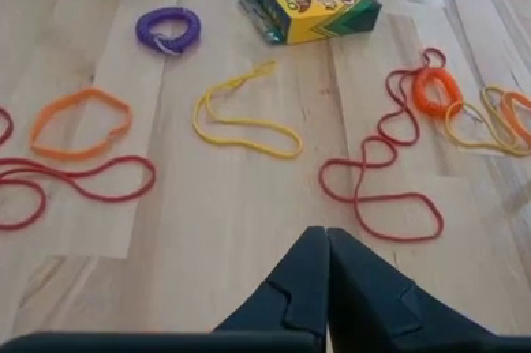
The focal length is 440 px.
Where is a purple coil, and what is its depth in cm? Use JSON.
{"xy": [164, 44], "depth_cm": 34.6}
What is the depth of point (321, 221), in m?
0.28
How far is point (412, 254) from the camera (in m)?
0.28
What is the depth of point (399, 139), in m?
0.34
